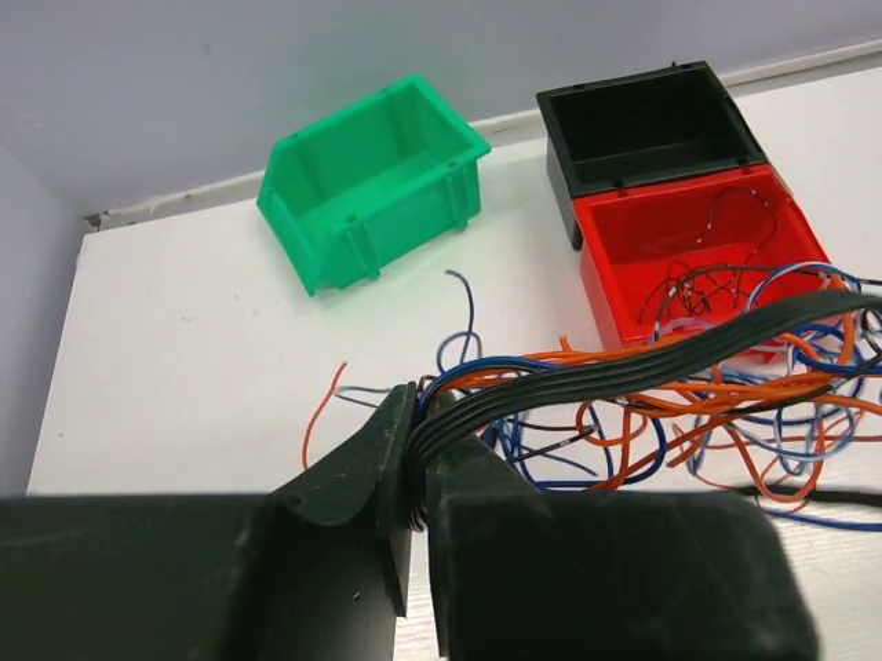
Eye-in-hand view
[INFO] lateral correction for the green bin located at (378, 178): Left.
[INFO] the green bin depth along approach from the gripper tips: 366 millimeters.
